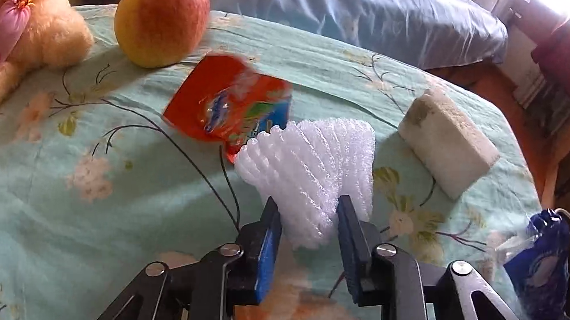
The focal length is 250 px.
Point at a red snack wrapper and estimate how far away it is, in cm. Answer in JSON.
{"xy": [229, 108], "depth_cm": 14.1}
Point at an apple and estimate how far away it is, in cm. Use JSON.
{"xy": [163, 19], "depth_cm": 15.4}
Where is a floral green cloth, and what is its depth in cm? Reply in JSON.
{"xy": [93, 206], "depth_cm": 10.7}
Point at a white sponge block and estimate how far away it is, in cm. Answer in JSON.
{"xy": [446, 140], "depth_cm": 16.3}
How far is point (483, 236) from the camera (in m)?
0.152
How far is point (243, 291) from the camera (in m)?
0.065
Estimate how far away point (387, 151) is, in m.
0.190
